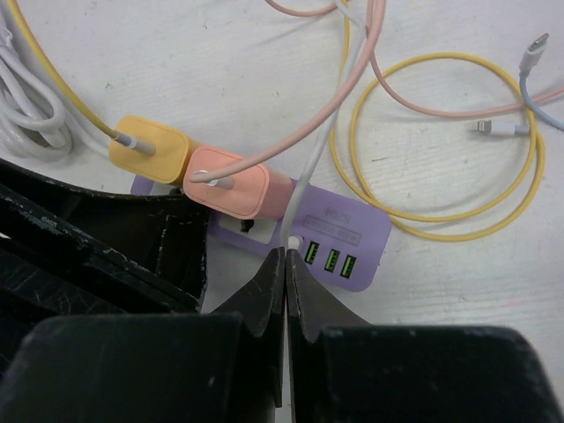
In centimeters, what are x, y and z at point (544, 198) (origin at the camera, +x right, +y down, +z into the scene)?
(15.1, -1.1, 20.3)

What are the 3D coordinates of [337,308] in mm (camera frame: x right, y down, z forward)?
(12, 23, 87)

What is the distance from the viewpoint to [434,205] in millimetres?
214

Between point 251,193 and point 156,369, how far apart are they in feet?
0.43

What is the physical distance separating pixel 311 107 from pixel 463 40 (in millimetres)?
103

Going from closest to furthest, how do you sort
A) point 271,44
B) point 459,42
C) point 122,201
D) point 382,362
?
point 382,362
point 122,201
point 459,42
point 271,44

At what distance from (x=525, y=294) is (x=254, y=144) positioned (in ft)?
0.63

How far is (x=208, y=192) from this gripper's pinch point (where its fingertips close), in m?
0.05

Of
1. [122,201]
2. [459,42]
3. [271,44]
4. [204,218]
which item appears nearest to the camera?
[122,201]

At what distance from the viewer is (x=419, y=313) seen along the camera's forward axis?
8.33 inches

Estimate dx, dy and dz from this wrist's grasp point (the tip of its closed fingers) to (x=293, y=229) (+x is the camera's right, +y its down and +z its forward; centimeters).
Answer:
(0.4, -1.1, 5.4)

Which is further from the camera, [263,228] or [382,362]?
[263,228]

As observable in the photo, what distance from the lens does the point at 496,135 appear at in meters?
0.21

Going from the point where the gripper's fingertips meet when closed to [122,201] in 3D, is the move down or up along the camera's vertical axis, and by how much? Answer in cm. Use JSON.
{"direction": "up", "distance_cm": 2.5}

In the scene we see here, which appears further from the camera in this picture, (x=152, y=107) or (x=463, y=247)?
(x=152, y=107)

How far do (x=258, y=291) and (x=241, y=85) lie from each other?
184 mm

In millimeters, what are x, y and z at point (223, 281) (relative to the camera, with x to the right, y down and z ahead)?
(-45, 44, 236)

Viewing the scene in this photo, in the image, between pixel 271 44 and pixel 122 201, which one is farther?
pixel 271 44

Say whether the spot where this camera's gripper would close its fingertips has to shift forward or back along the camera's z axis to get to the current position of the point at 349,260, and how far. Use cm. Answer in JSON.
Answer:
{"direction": "forward", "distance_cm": 5.1}

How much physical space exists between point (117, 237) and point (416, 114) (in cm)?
18.6

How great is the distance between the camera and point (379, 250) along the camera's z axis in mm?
201

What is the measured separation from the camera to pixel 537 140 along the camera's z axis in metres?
0.20

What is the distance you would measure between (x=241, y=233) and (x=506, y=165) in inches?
6.52

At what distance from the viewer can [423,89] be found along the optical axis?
0.22m

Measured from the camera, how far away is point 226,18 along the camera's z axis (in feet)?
0.81

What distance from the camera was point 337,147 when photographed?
0.23m

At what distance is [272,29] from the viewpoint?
23.9 cm
